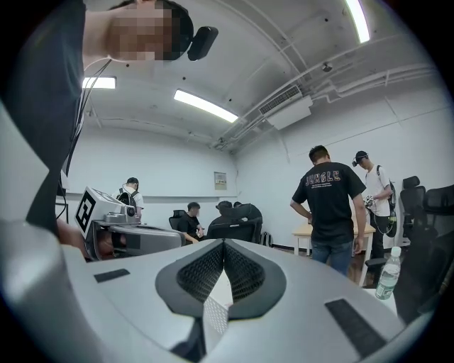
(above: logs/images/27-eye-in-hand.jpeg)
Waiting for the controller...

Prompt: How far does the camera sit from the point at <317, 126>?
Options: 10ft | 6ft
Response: 6ft

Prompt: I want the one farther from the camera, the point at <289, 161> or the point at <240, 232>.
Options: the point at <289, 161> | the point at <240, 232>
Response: the point at <289, 161>

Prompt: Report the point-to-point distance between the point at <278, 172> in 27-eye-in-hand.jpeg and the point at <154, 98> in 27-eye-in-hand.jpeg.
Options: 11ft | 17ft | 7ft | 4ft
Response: 11ft

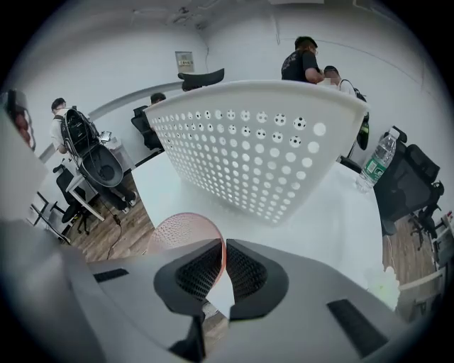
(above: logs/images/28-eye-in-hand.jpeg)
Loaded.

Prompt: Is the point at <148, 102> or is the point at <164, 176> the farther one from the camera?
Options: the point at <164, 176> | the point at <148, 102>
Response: the point at <148, 102>

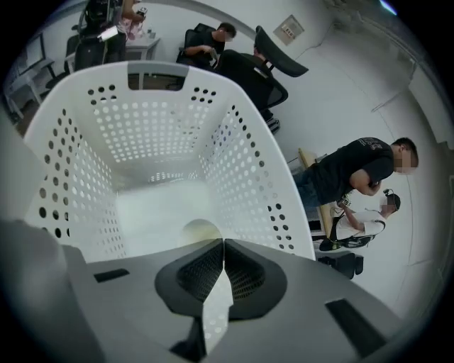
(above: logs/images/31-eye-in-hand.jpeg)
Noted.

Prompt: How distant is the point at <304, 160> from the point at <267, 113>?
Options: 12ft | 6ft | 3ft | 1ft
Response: 6ft

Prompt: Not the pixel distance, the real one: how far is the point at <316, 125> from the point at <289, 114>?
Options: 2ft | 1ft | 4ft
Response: 2ft

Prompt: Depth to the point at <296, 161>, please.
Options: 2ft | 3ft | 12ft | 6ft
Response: 6ft

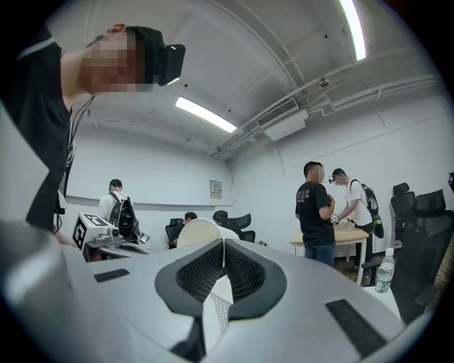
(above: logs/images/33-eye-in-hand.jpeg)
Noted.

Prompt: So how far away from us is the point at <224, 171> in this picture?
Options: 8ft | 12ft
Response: 12ft

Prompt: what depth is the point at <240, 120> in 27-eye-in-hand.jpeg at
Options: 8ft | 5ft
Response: 8ft

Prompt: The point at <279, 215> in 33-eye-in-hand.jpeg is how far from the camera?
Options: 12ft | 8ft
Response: 8ft

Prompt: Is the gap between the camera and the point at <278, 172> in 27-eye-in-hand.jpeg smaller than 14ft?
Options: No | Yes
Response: Yes

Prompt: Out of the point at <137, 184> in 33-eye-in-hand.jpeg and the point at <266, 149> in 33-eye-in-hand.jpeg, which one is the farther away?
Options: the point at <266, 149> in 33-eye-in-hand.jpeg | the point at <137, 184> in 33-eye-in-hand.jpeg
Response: the point at <266, 149> in 33-eye-in-hand.jpeg

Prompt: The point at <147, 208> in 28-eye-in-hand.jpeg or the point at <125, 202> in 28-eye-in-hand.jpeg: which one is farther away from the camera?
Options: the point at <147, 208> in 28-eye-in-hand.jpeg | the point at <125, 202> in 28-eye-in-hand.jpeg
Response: the point at <125, 202> in 28-eye-in-hand.jpeg

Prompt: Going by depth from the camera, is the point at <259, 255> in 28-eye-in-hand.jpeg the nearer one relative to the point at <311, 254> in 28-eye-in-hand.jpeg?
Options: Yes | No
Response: Yes

